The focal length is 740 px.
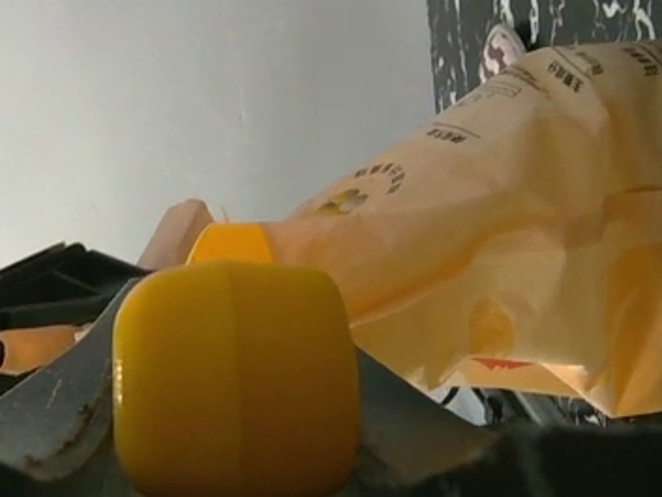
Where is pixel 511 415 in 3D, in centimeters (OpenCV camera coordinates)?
(16.1, 15.1, 70.7)

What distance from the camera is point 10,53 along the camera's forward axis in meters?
0.792

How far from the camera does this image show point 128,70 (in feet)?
2.680

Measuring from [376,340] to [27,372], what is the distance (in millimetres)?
191

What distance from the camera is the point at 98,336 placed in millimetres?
106

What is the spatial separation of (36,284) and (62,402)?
289mm

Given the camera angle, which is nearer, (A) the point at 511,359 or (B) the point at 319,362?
(B) the point at 319,362

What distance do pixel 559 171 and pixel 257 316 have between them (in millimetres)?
178

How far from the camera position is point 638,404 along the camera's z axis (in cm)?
25.3

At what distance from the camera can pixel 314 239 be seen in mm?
206

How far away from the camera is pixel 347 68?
0.843 m

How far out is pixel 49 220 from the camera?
0.875 m

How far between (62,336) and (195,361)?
0.883 feet

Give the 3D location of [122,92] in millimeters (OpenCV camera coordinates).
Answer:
(-242, -181, 826)

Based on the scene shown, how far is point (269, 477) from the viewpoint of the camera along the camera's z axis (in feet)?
0.244

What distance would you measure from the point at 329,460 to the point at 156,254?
297 millimetres

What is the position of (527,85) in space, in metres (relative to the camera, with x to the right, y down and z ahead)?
(0.064, -0.053, 0.247)

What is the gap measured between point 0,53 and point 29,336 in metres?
0.594

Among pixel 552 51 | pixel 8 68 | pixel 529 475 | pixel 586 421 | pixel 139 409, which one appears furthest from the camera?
pixel 8 68

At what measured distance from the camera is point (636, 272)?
0.798ft

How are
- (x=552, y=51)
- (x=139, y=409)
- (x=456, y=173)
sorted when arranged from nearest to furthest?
(x=139, y=409)
(x=456, y=173)
(x=552, y=51)

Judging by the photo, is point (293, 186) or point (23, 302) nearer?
point (23, 302)

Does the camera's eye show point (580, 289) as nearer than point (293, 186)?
Yes
